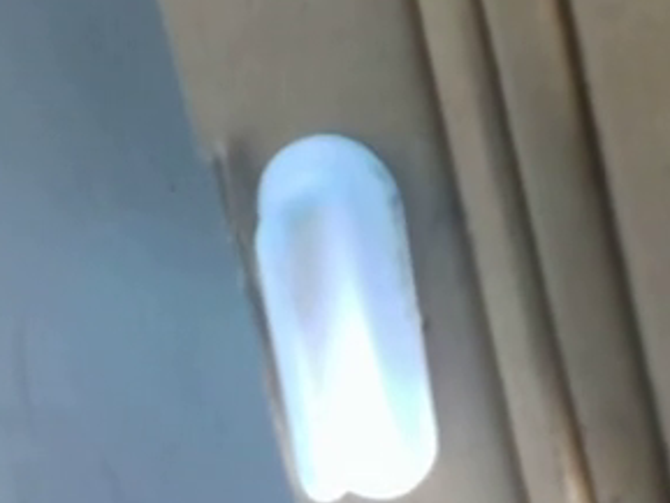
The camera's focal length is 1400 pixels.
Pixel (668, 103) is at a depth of 123 millimeters.
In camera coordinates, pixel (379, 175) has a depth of 136 millimeters.
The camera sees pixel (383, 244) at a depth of 136 millimeters.
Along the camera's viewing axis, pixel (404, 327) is 138 millimeters out.
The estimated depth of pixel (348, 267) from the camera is 135 millimeters.
